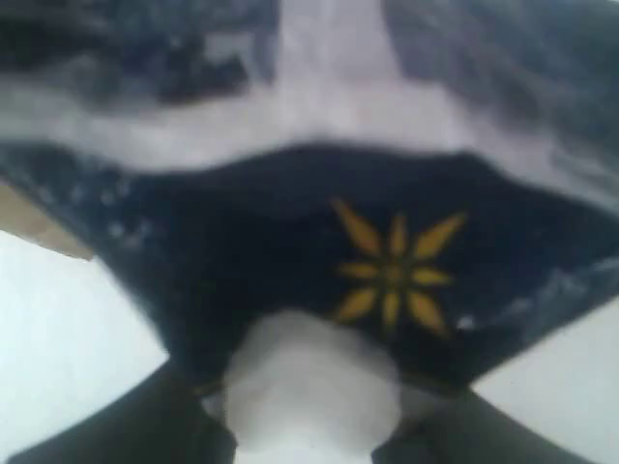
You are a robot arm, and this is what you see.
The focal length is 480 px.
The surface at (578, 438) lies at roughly 30.9 cm from the camera.
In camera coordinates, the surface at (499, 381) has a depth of 31.1 cm.
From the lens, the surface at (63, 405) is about 29.2 cm away.
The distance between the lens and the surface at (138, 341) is 30.0 cm.
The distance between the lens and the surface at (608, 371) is 31.6 cm.
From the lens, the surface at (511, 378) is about 31.2 cm away.
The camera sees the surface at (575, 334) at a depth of 31.8 cm.
